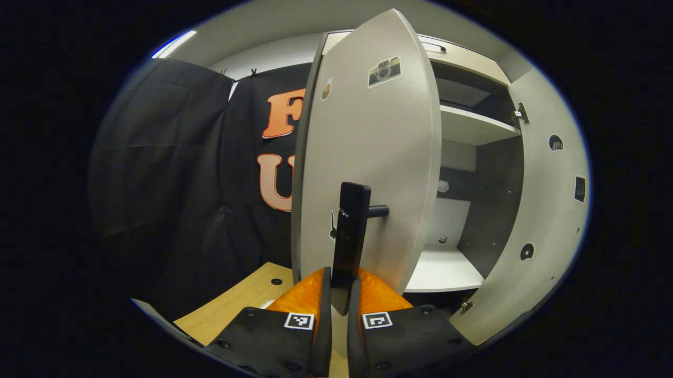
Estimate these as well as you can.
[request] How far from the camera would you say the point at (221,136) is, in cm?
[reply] In this image, the depth of the point at (221,136) is roughly 69.6 centimeters.
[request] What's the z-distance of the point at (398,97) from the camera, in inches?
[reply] The point at (398,97) lies at roughly 3.7 inches from the camera.
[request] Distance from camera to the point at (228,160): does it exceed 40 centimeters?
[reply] yes
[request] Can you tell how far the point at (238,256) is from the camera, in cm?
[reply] The distance from the camera to the point at (238,256) is 78.8 centimeters.
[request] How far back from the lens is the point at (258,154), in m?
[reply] The point at (258,154) has a depth from the camera of 0.678 meters.
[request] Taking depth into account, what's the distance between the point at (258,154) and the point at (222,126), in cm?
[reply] Taking depth into account, the point at (258,154) and the point at (222,126) are 34.3 centimeters apart.
